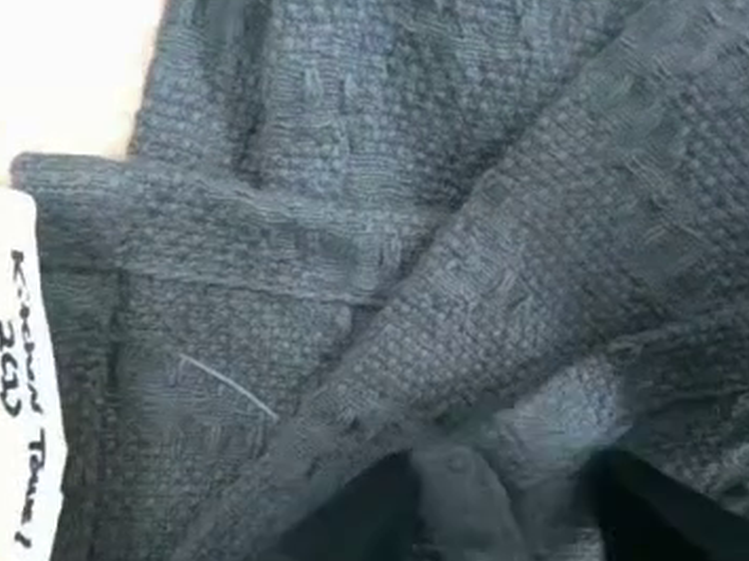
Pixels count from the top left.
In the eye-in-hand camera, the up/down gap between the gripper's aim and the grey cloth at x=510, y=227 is 4.0 cm up.
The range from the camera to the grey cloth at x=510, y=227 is 9.6 cm.
